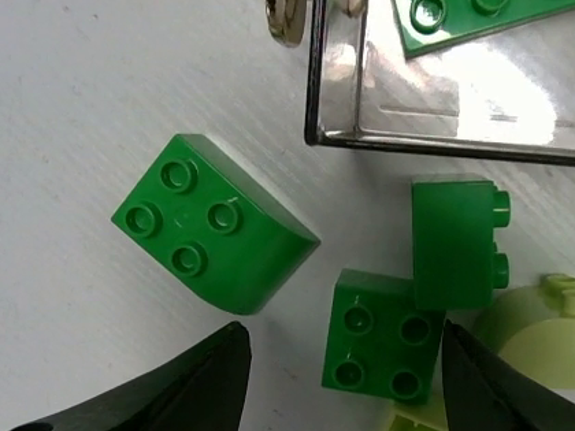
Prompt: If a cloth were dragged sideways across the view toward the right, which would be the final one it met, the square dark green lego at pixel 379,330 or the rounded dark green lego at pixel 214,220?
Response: The square dark green lego.

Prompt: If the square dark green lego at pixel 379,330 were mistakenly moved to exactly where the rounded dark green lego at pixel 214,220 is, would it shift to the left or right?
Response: Left.

